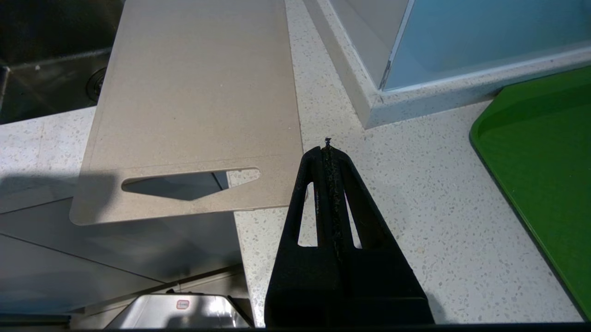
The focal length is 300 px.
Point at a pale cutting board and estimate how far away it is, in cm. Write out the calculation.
Location: (195, 115)
Opposite edges: (96, 112), (297, 112)
Apparent size = 297 - 96 = 201 px
Actual size ≈ 24.7 cm
Distance = focal length * actual size / apparent size = 300 * 24.7 / 201 = 36.9 cm
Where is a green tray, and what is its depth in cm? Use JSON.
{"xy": [530, 133], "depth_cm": 34.4}
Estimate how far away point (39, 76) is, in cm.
68.0
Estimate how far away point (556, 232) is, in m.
0.289
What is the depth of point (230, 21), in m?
0.435
